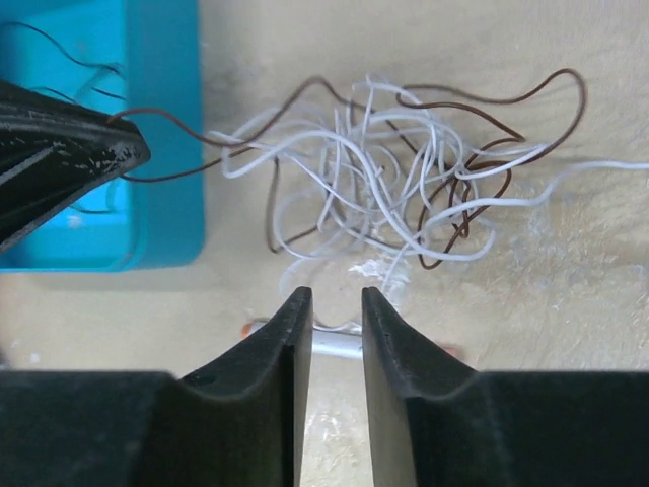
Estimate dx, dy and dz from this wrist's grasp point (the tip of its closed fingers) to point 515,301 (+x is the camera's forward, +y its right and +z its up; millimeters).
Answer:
(66, 92, -11)

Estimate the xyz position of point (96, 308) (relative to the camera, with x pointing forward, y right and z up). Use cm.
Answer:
(31.5, -16.1, -4.6)

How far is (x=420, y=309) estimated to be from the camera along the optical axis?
0.233m

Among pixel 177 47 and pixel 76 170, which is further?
pixel 177 47

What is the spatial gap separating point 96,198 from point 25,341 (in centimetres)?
13.1

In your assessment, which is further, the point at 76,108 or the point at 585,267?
the point at 585,267

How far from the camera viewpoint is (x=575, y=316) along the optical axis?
0.206 meters

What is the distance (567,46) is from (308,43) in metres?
0.136

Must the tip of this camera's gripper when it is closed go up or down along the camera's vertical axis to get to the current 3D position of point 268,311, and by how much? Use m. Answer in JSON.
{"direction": "down", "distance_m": 0.023}

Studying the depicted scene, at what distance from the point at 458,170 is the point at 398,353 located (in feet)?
0.524

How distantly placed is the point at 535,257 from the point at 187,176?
0.199 m

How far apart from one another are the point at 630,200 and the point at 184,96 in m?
0.245

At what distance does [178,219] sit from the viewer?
25.8cm

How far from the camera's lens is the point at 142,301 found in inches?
11.80

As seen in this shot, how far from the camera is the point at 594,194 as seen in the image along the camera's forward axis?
203 millimetres

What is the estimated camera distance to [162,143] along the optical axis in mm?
248

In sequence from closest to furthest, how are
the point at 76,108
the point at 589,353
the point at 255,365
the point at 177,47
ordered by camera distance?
the point at 255,365, the point at 76,108, the point at 589,353, the point at 177,47

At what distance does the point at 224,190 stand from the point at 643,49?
23.0 centimetres

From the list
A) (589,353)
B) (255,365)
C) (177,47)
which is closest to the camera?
(255,365)

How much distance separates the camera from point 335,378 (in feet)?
0.821

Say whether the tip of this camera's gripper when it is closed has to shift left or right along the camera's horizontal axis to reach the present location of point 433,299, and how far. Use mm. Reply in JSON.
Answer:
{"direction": "right", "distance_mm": 54}

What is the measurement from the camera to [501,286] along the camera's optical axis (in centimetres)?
21.8

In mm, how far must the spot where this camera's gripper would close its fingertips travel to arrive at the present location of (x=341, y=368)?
113

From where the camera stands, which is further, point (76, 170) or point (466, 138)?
point (466, 138)

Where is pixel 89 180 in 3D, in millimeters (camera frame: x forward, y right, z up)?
(184, -96, 26)

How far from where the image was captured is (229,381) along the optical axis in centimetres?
7.1

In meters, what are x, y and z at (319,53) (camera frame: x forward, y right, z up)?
(0.253, -0.002, 0.108)
